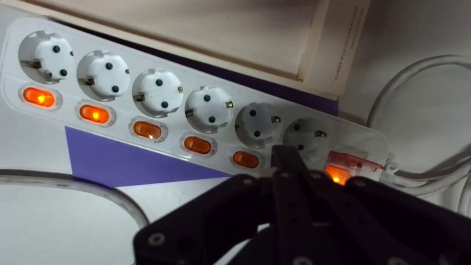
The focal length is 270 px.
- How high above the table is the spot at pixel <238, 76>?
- approximately 0.016 meters
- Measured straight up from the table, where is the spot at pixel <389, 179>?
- approximately 0.017 meters
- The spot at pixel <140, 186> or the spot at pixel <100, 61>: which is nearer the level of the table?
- the spot at pixel <140, 186>
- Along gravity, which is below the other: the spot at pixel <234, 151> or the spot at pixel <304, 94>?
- the spot at pixel <304, 94>
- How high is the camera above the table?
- approximately 0.257 meters
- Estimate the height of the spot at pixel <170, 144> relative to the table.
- approximately 0.036 meters
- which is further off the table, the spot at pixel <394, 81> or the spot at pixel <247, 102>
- the spot at pixel <247, 102>
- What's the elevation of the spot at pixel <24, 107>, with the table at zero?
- approximately 0.035 meters
